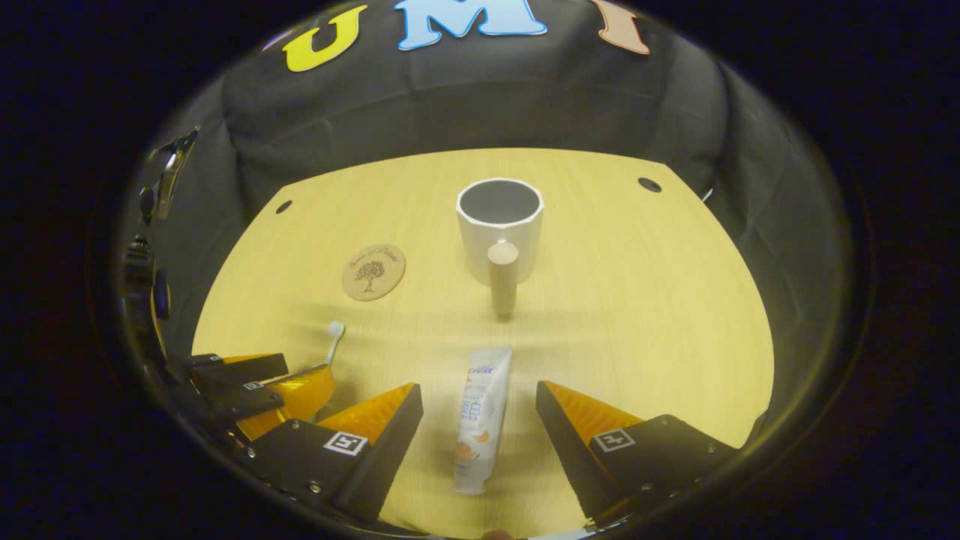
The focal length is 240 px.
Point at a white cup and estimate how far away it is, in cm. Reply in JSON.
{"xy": [498, 203], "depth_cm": 25.0}
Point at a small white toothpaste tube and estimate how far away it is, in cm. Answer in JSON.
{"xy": [484, 392], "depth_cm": 17.0}
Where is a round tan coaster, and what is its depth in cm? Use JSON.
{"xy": [375, 268], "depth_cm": 29.4}
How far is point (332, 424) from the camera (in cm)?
7.8
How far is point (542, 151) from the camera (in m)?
0.48
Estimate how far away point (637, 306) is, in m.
0.23
